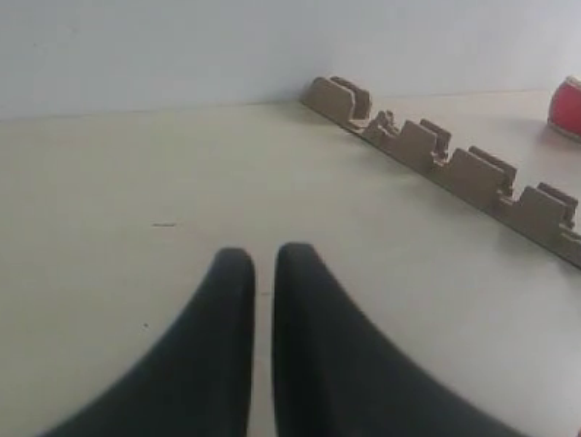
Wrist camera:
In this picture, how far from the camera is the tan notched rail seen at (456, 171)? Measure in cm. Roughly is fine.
About 95 centimeters.
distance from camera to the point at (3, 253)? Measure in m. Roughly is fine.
0.57 meters or so.
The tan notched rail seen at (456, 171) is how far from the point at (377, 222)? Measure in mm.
Best guess: 195 millimeters.
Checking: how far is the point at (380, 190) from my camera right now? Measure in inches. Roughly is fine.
35 inches or so.
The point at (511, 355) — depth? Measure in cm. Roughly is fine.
65 centimeters from the camera.
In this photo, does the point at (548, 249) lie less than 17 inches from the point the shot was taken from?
Nope
